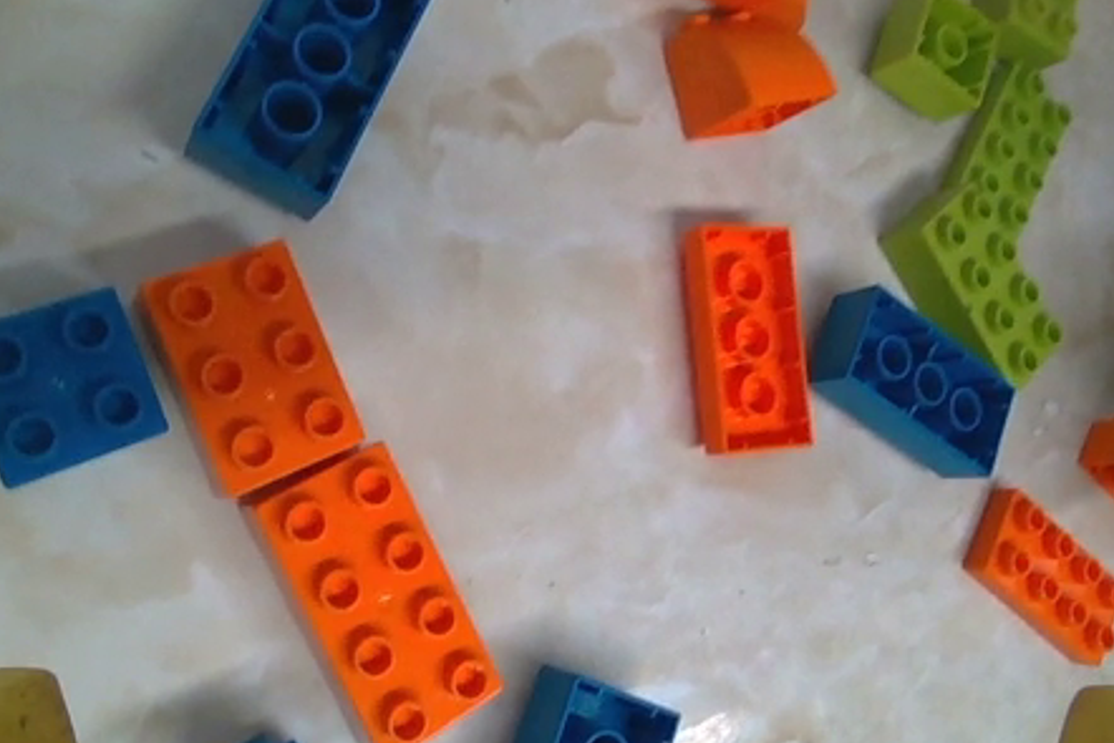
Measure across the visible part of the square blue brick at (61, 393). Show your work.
Physical span: about 3.1 cm
Edges: (31, 311), (86, 463)
Span in pixels = sqrt((86 - 31)^2 + (463 - 311)^2) = 162 px
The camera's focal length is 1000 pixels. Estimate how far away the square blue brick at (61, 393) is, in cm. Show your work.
Distance from the camera = focal length * physical span / span in pixels = 1000 * 3.1 / 162 = 19.1 cm
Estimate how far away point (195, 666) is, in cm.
21.4
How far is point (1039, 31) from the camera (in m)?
0.345
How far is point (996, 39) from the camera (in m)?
0.326
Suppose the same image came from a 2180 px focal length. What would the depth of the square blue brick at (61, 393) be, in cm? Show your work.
Distance from the camera = focal length * physical span / span in pixels = 2180 * 3.1 / 162 = 41.7 cm
